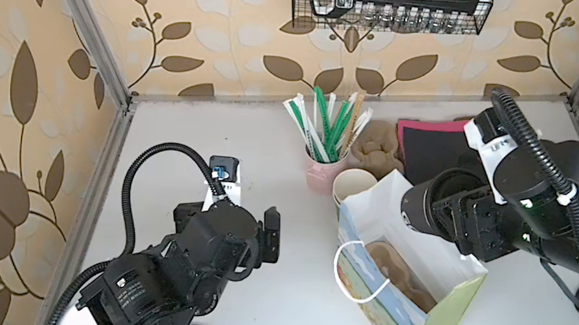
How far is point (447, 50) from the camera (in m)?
1.156
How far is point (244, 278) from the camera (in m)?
0.513
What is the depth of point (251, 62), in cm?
117.4
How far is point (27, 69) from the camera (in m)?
0.890
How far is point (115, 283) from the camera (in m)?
0.454
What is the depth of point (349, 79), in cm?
121.8
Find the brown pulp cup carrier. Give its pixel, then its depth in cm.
(393, 265), 90.6 cm
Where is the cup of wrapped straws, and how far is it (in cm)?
(327, 127), 99.1 cm
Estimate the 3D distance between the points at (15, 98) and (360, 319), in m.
0.734
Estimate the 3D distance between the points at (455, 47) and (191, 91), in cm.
68.4
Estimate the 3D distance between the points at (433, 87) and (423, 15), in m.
0.372
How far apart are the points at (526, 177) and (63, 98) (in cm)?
94.0
